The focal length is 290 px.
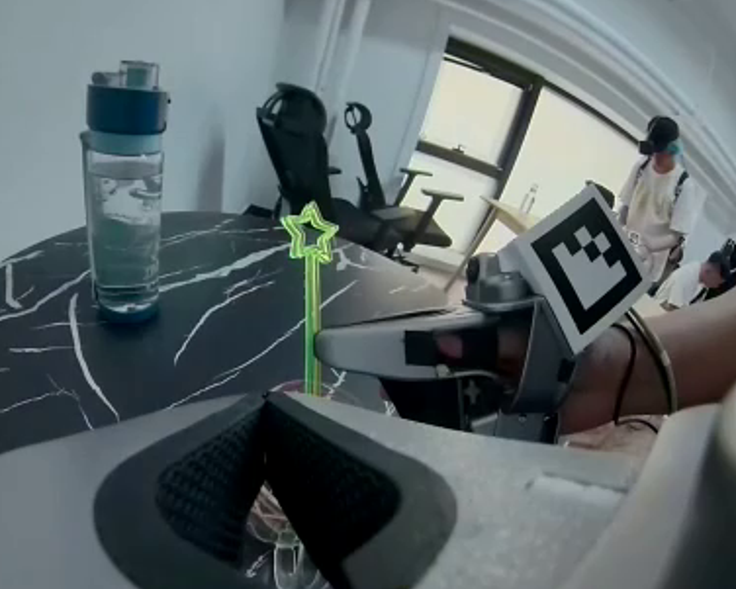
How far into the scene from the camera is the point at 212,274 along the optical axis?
377 millimetres

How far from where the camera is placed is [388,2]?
1.50 metres

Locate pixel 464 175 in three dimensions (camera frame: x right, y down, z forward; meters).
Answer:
(0.869, -0.981, 2.503)

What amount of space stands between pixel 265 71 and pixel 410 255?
1766 millimetres

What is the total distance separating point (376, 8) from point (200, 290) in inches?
88.45

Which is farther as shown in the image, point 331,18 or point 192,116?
point 331,18

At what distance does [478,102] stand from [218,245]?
2587 millimetres

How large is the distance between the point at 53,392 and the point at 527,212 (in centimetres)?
236.6

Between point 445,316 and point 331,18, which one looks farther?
point 331,18

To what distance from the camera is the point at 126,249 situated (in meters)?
0.20

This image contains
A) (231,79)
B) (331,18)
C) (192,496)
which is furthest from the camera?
(331,18)

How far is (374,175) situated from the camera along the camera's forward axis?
1.67 metres

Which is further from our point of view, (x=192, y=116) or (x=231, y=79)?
(x=231, y=79)

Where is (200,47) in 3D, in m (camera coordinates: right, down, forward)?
(-0.491, -0.813, 0.656)

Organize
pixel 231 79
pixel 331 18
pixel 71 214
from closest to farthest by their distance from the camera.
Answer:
pixel 71 214 < pixel 231 79 < pixel 331 18

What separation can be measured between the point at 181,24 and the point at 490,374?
102.5cm

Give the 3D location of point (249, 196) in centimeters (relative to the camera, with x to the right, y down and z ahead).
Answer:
(-86.7, -73.8, 202.6)

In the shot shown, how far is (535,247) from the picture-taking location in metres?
0.18

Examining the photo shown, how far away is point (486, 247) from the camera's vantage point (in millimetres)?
2917

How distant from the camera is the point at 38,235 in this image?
31.5cm

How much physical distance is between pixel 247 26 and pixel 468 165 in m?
2.05

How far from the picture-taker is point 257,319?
1.139ft

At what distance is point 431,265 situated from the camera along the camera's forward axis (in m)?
2.60
